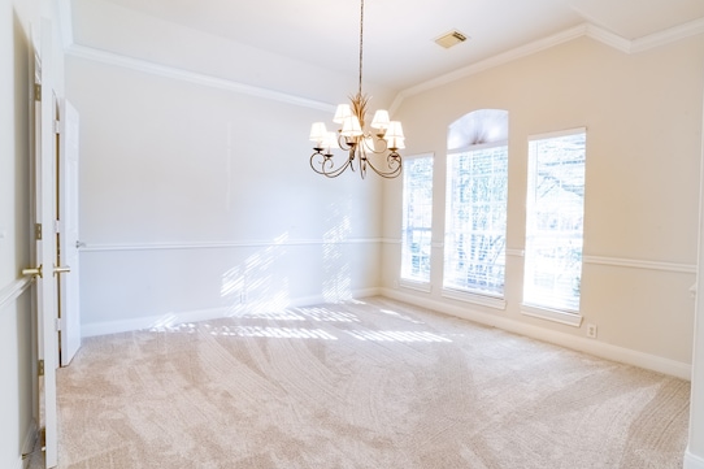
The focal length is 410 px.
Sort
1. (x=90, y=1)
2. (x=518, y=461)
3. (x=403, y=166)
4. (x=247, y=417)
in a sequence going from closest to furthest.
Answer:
(x=518, y=461), (x=247, y=417), (x=90, y=1), (x=403, y=166)

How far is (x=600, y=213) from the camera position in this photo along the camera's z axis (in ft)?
12.5

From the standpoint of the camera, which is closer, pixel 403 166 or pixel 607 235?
pixel 607 235

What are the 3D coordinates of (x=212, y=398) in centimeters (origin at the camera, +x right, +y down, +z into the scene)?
(-95, 112, 277)

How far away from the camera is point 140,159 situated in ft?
14.2

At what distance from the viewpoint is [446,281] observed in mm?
5440

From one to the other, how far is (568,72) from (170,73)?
4075 mm

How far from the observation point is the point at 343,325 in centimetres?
470

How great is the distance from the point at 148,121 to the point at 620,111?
458cm

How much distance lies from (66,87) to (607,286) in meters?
5.41

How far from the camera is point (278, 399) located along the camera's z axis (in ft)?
9.09

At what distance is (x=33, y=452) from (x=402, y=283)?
471cm

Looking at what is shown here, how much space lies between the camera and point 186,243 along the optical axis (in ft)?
15.3

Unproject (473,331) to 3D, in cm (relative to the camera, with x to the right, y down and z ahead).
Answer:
(133, 107, 448)

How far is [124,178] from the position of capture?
4.25 m

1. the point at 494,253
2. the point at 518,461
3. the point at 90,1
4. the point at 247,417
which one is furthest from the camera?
the point at 494,253

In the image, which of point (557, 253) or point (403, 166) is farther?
point (403, 166)

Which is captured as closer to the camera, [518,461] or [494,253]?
[518,461]

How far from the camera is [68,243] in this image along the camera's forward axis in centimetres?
345

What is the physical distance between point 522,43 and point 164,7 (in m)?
3.50

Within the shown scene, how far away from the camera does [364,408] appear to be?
105 inches

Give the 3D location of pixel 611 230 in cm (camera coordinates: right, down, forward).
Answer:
(236, -3, 376)

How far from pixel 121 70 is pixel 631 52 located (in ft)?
15.7
